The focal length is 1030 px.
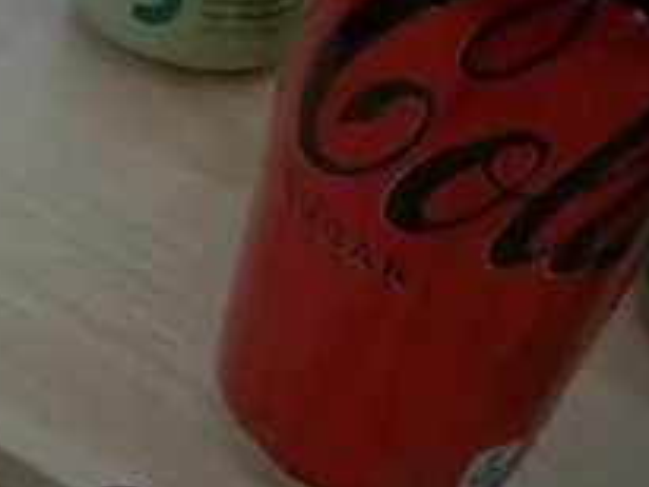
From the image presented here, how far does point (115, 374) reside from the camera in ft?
0.672

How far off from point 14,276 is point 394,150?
0.111 metres

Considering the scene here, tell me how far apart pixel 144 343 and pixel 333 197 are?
0.259 ft

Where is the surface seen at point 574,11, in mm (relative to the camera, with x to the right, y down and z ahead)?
(30, -27, 122)

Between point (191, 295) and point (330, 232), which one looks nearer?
point (330, 232)

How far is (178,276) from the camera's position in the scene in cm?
23.1

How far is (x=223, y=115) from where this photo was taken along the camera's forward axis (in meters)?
0.283

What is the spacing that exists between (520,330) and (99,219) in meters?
0.120

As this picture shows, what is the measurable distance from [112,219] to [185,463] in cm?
7.1

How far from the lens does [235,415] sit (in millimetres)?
193

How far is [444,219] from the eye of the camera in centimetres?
14.0

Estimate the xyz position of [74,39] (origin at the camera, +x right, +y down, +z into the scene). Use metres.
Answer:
(-0.067, -0.054, 0.293)

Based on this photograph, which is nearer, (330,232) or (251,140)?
(330,232)

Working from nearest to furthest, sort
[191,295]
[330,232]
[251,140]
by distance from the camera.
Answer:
[330,232], [191,295], [251,140]

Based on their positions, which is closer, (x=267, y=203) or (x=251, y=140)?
(x=267, y=203)

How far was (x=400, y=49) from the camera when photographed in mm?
133

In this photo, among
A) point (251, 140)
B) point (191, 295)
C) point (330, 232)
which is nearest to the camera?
point (330, 232)

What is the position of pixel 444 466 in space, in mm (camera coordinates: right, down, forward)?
(21, 39, 173)

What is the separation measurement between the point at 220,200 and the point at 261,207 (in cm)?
8.3

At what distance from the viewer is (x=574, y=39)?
12.3 cm

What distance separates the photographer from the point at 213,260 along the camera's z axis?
0.238 meters

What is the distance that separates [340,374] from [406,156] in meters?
0.043

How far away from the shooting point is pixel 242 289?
0.186m
